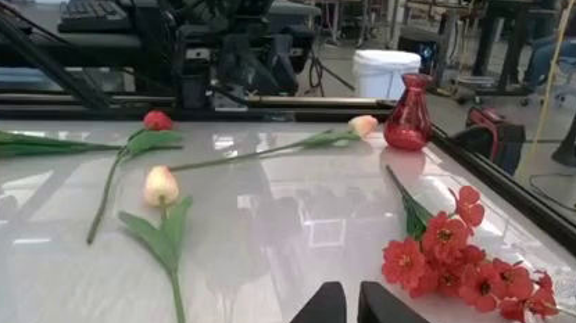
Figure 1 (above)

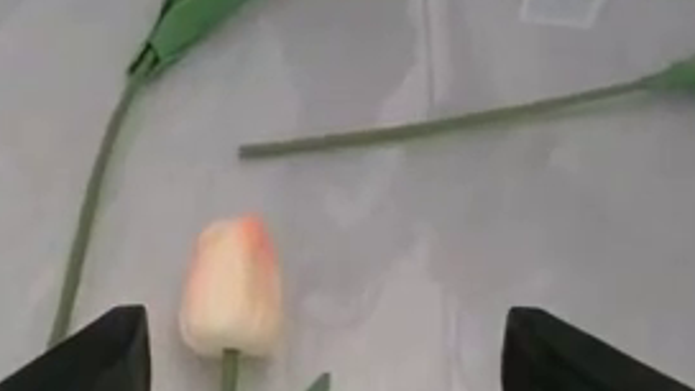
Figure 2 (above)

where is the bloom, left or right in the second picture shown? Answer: left
